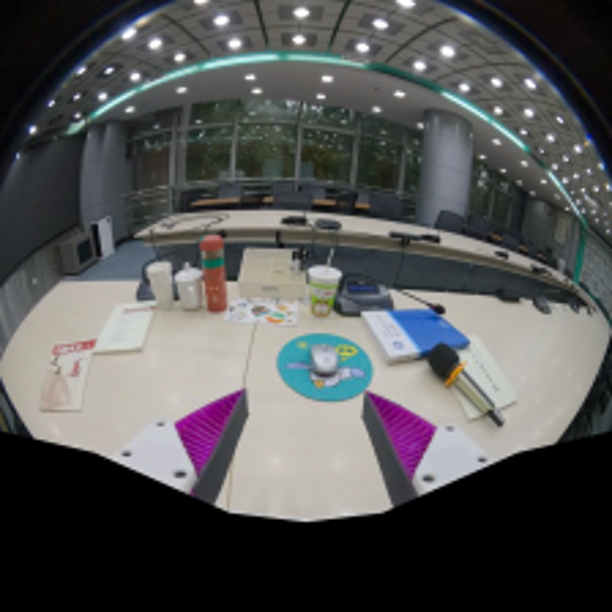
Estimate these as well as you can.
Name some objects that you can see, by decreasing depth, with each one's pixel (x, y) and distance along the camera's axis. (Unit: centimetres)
beige box: [263, 271], 80.3 cm
sticker sheet: [244, 310], 71.3 cm
green and white cup: [323, 280], 62.8 cm
white ceramic mug: [189, 280], 62.8 cm
white ceramic mug: [159, 274], 61.5 cm
blue and white book: [402, 334], 61.2 cm
red thermos bottle: [211, 249], 59.8 cm
white booklet: [127, 326], 56.1 cm
white booklet: [482, 367], 51.7 cm
computer mouse: [323, 359], 51.1 cm
round teal mouse pad: [353, 375], 50.7 cm
black microphone: [443, 359], 47.7 cm

